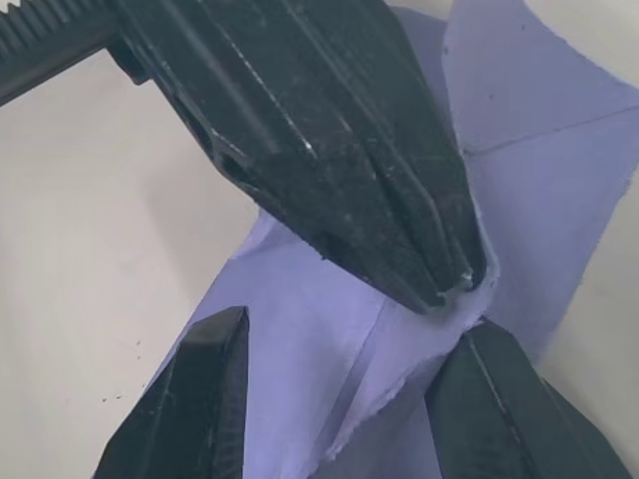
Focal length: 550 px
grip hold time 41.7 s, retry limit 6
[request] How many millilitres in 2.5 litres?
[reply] 2500 mL
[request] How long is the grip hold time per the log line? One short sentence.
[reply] The grip hold time is 41.7 s.
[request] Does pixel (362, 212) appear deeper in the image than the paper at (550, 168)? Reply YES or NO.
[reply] NO.
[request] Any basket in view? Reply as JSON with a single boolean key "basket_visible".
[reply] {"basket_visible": false}
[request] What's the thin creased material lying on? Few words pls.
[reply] on a pale, off-white surface
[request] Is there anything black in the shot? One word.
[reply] Yes
